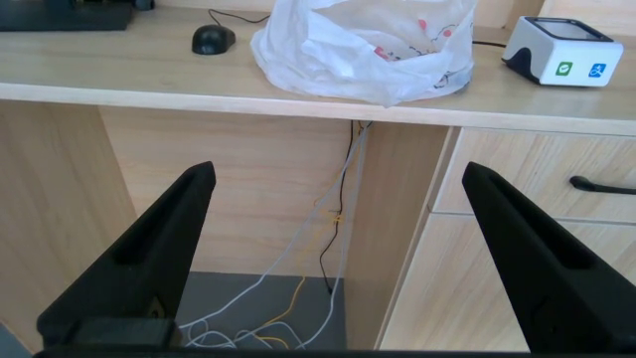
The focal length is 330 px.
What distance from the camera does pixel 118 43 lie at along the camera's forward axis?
500 mm

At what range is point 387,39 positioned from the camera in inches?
20.93

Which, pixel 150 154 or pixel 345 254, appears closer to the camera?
pixel 150 154

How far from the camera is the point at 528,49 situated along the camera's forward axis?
46.5cm

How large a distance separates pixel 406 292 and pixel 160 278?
0.550 m

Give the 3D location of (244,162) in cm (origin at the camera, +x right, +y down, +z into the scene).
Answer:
(-22.1, -6.7, 98.4)

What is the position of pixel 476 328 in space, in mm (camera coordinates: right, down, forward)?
(308, 280, 640)

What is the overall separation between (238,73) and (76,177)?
676 mm

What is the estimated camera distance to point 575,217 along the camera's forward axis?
46.6 cm

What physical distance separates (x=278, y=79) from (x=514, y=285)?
331 millimetres

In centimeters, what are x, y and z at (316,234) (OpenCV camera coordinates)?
(-0.8, 17.3, 115.9)

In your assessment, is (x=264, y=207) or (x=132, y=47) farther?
(x=264, y=207)

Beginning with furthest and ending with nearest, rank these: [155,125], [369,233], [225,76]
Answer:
[155,125] → [369,233] → [225,76]

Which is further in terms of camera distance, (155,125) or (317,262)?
(317,262)

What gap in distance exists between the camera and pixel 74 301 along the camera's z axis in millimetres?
69

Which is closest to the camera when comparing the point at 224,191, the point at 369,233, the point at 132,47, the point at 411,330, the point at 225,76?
the point at 225,76

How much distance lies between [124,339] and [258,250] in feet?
3.930

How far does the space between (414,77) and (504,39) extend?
0.550 meters

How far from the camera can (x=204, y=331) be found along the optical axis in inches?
44.62

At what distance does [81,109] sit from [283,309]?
0.883m

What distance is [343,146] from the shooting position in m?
0.933

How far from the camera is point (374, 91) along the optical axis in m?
0.302

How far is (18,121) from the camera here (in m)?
0.662
